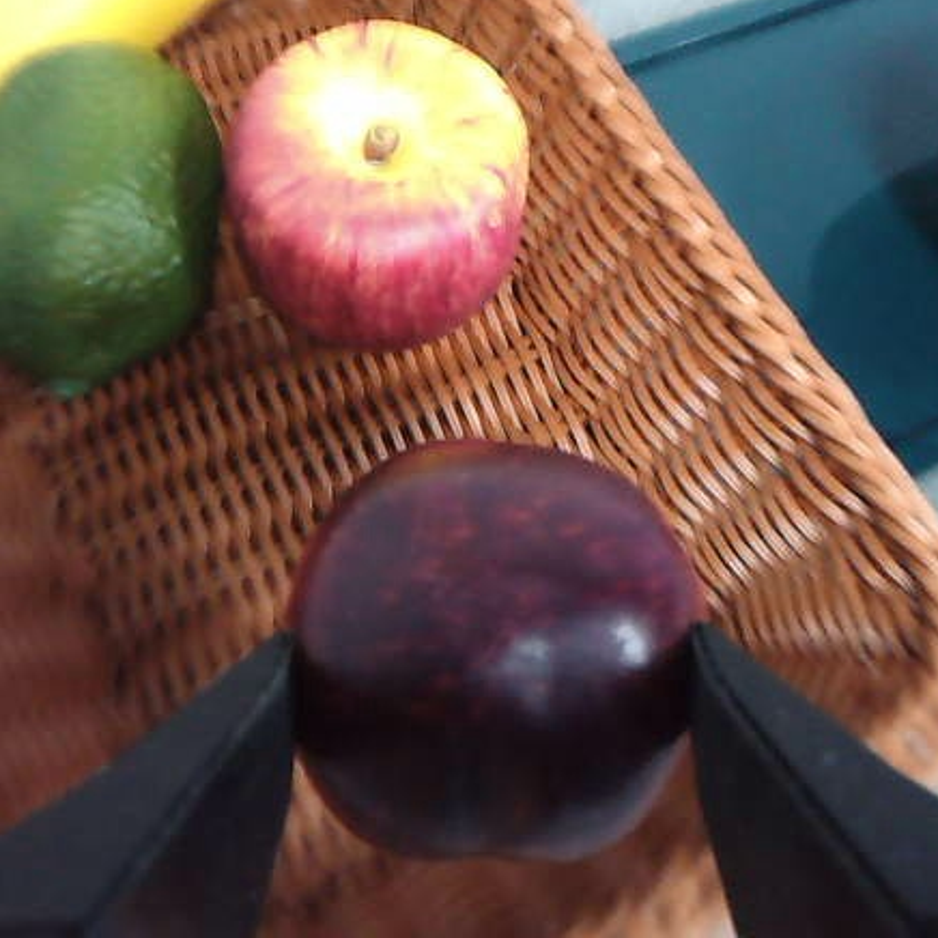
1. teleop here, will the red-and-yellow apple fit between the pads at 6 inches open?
Yes.
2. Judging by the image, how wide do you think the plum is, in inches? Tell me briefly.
The width of the plum is 1.8 inches.
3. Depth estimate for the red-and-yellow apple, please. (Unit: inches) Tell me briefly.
The z-distance from the camera to the red-and-yellow apple is 8.2 inches.
